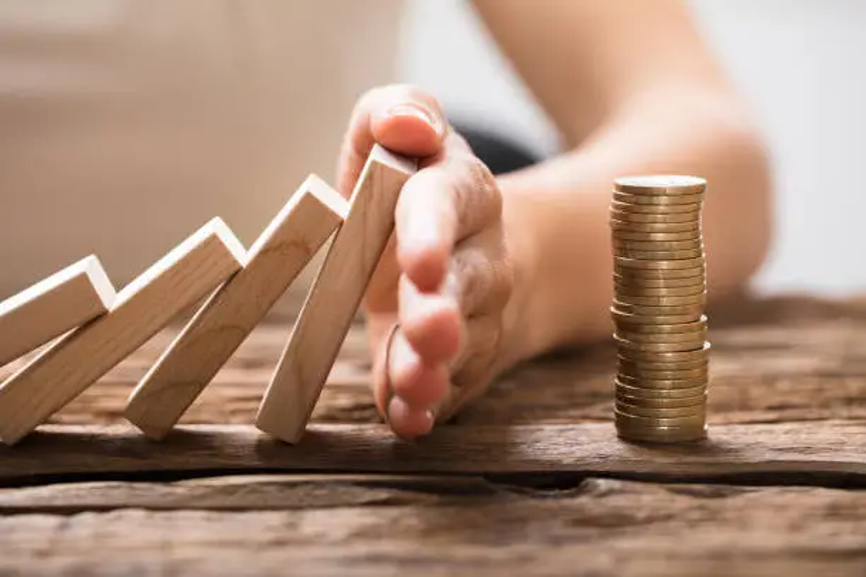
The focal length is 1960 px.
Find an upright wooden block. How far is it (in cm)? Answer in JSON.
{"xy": [333, 299], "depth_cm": 48.3}
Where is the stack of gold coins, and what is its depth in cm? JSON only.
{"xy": [658, 307], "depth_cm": 49.6}
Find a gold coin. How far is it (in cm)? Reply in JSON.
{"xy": [660, 184], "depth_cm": 49.3}
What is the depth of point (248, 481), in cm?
47.3
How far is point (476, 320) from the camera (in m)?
0.514
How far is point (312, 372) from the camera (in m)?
0.490
